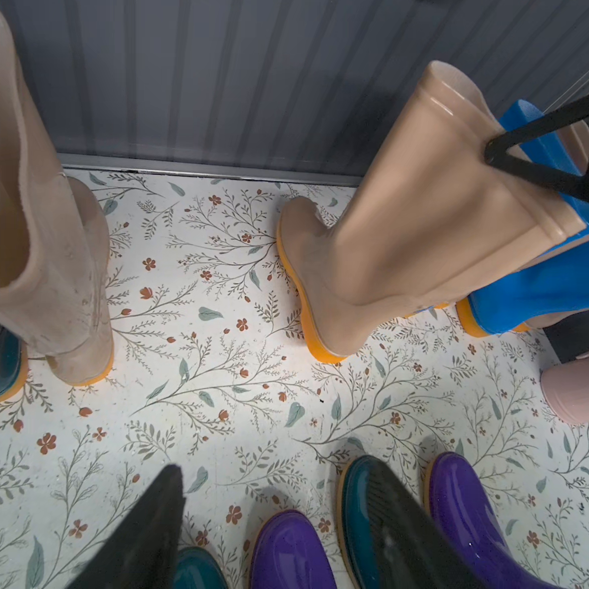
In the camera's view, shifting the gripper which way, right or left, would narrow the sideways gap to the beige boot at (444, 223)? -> right
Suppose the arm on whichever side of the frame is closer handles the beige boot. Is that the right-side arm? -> yes
